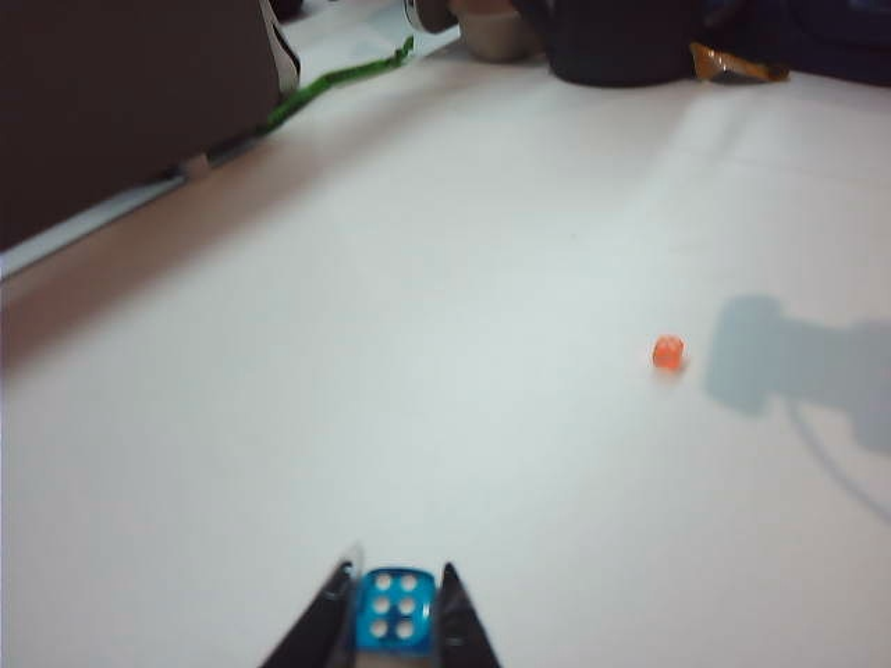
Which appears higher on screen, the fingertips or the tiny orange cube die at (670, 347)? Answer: the tiny orange cube die at (670, 347)
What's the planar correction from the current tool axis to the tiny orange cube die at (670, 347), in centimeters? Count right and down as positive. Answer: [10.9, 7.2]
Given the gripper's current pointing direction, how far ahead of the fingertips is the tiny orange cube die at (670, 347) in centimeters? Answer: 19.8
